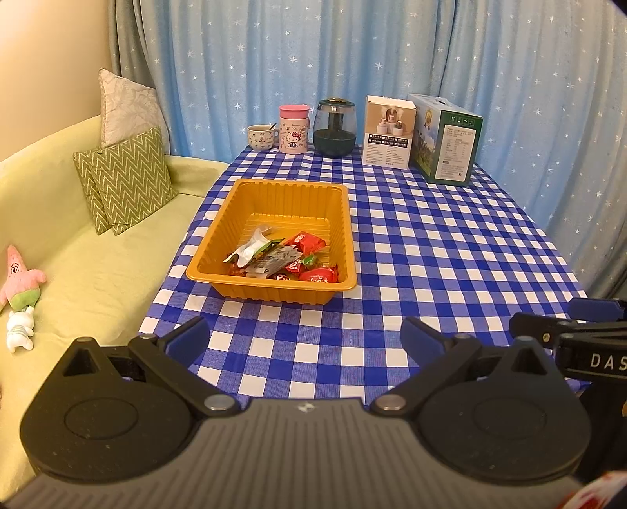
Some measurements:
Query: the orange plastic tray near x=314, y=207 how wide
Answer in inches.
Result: approximately 8.3 inches
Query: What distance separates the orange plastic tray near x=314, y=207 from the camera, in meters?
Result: approximately 0.552 meters
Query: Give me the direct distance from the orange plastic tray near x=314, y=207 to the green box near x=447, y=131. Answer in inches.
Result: approximately 15.5 inches
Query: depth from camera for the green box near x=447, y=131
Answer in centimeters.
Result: approximately 61.6 centimeters
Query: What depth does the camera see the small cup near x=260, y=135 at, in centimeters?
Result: approximately 80.9 centimeters
